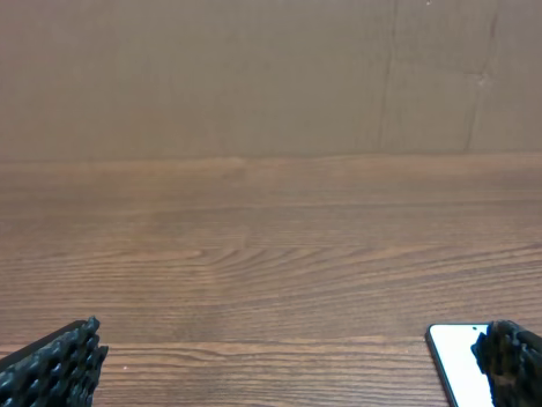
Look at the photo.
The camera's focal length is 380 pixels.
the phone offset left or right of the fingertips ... Right by 13.7cm.
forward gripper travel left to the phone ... 15.0cm.
